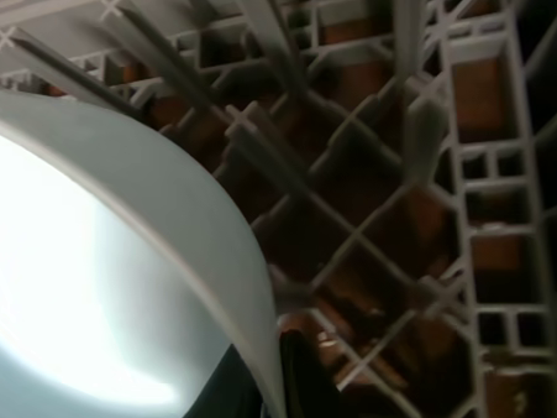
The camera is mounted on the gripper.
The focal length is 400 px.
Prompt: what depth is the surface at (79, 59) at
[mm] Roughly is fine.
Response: 247

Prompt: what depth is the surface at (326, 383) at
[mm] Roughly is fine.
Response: 70

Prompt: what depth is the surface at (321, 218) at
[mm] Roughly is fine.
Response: 194

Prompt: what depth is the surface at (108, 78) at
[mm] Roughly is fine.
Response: 242

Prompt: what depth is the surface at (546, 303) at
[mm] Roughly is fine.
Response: 155

